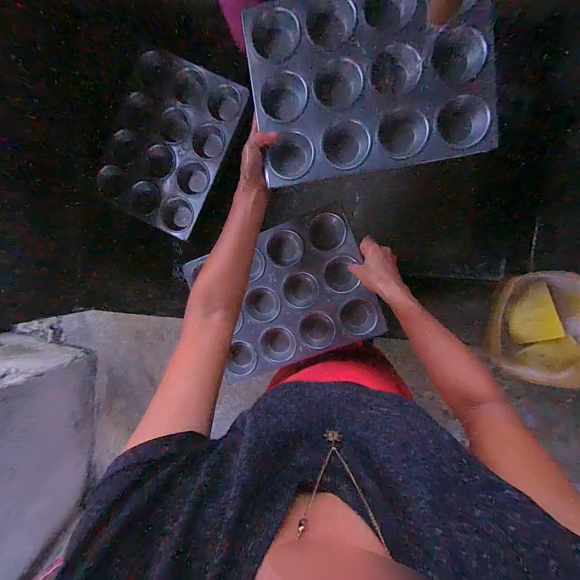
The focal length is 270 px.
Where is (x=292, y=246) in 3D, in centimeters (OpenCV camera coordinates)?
(0.5, -8.6, 52.1)

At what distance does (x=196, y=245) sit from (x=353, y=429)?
1.643 feet

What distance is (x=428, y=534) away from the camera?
0.171 m

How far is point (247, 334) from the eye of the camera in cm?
53.5

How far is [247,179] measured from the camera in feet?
1.389

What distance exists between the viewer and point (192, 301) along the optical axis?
363mm

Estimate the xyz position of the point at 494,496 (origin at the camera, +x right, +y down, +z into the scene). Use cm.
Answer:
(14.7, 14.8, 19.1)

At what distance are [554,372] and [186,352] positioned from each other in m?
0.667

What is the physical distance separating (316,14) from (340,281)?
406mm

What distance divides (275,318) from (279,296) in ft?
0.146

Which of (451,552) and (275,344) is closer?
(451,552)

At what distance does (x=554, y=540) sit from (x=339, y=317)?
1.222 ft

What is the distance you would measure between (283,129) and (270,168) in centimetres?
5.9

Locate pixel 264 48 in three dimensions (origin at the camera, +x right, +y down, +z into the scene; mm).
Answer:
(-38, -362, 399)

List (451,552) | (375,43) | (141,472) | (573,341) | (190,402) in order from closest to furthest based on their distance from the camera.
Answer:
(451,552) < (141,472) < (190,402) < (375,43) < (573,341)

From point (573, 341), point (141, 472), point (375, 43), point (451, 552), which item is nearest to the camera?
point (451, 552)

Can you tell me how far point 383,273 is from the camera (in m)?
0.438

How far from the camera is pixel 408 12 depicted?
0.371 meters

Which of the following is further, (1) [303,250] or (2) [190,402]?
(1) [303,250]

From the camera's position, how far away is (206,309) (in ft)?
1.171

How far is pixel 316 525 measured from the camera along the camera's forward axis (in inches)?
6.95

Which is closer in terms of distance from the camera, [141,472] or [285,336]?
[141,472]

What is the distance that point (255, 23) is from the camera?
1.292 ft
